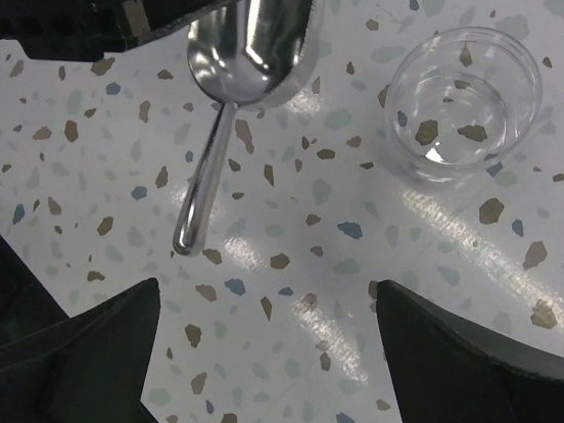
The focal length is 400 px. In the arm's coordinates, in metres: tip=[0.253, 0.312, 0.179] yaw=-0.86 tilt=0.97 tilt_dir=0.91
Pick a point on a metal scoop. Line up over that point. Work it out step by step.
Metal scoop: at (252, 50)
Where the gripper would land: (330, 279)
Error right in the picture: about -0.013 m
Error up in the picture: about 0.108 m
Picture right, in the arm's axes = (cos(yaw), sin(yaw)) = (cos(-0.86), sin(-0.86)) = (0.652, -0.758)
Picture up, in the arm's axes = (-sin(yaw), cos(yaw)) = (0.758, 0.652)
Move = error right * picture right + error up * picture up = -0.013 * (0.652, -0.758) + 0.108 * (0.758, 0.652) = (0.073, 0.080) m
New position = tip + move = (0.253, 0.312) + (0.073, 0.080) = (0.326, 0.392) m
Length of the move = sqrt(0.073^2 + 0.080^2) = 0.108 m
Lined up already (within 0.02 m)? 0.108 >= 0.02, so no
